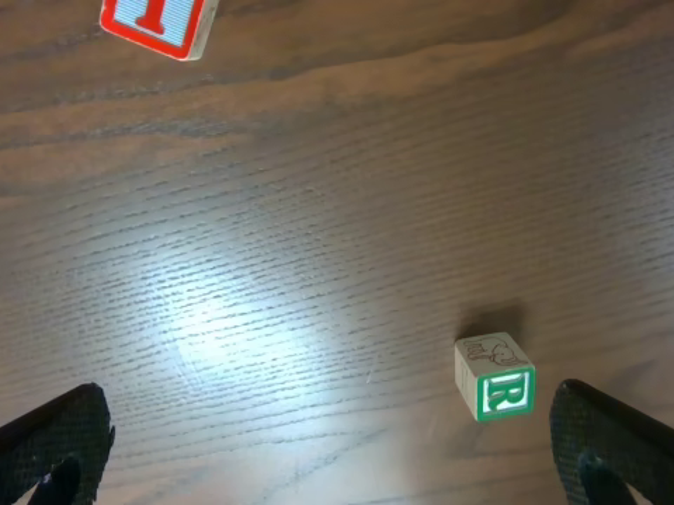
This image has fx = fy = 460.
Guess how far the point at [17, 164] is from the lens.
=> 18.6 centimetres.
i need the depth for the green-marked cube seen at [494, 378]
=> 22.3 centimetres.
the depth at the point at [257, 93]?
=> 18.7 centimetres.
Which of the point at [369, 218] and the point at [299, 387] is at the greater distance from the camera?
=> The point at [299, 387].
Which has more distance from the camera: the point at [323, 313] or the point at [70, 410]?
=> The point at [323, 313].
